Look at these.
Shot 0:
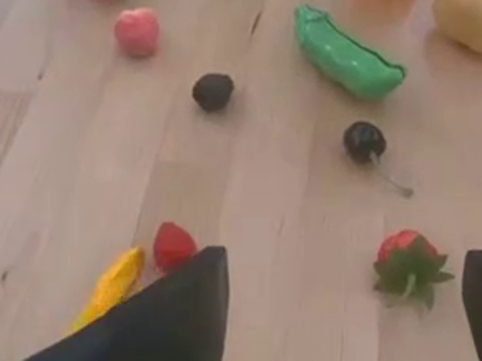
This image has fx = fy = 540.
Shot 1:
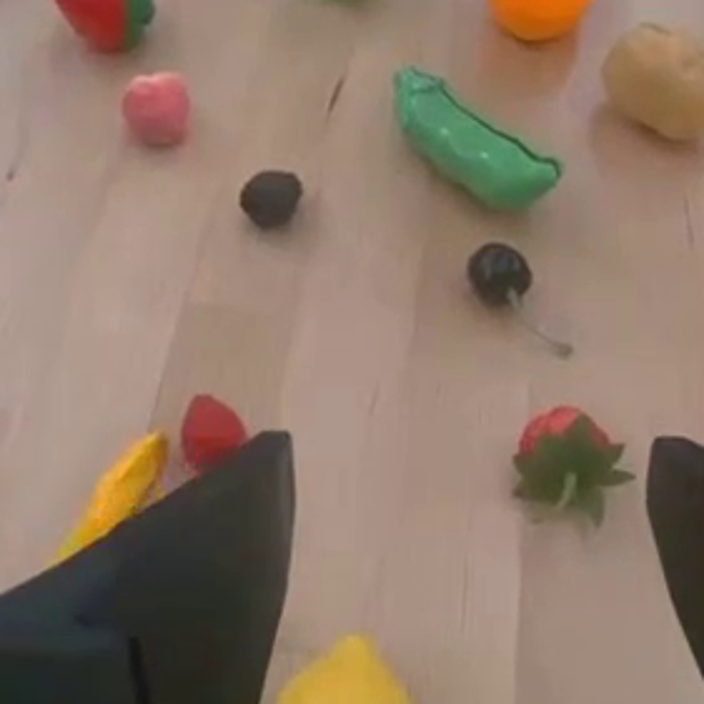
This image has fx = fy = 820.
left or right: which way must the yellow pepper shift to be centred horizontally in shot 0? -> right
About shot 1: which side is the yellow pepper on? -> left
